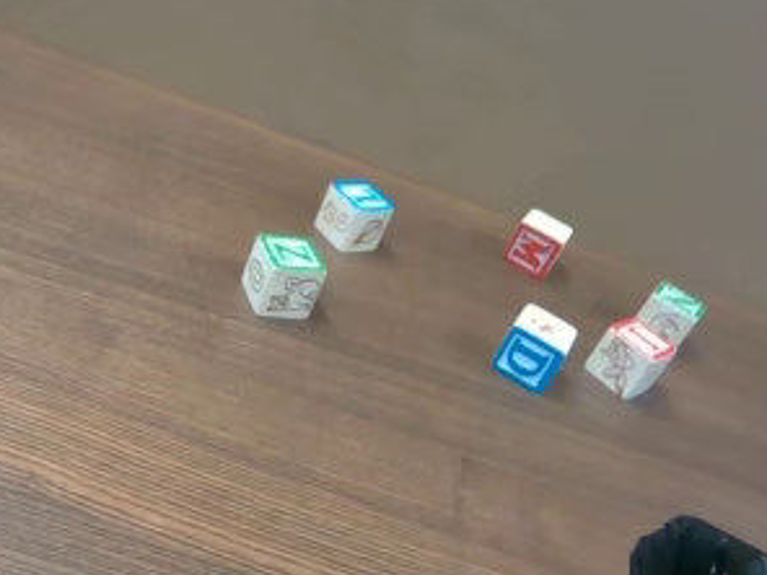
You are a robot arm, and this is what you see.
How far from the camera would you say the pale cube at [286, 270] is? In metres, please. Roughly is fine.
0.41 metres
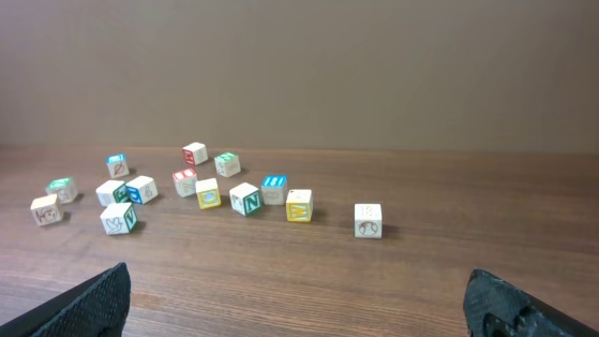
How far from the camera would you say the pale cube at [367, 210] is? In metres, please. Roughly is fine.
0.40 metres
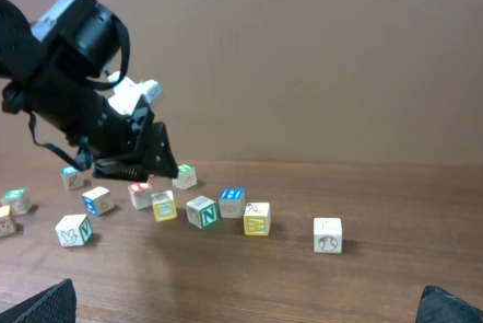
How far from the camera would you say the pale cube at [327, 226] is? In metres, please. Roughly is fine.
0.40 metres
